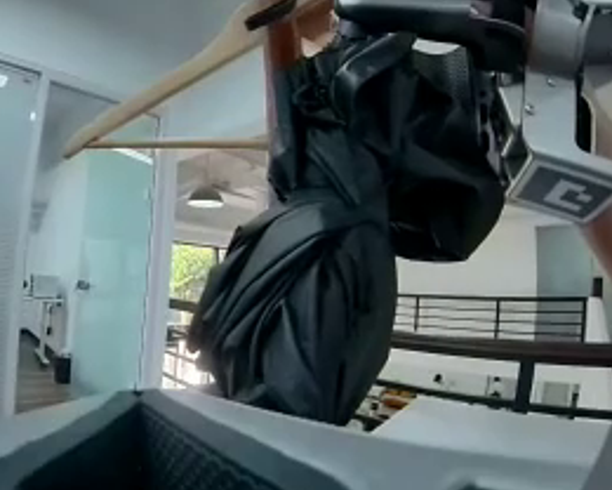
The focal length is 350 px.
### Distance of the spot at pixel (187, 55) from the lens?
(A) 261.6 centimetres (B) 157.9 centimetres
A

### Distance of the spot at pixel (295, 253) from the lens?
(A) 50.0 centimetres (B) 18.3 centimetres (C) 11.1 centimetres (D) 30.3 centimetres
B

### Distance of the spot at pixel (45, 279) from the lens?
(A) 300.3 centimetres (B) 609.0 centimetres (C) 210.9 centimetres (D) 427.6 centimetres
A

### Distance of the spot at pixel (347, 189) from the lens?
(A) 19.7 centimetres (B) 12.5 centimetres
A

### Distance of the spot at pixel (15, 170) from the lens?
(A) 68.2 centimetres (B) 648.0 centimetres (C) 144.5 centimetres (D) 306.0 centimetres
C

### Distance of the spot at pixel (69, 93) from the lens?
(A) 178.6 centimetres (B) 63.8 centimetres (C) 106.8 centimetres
A

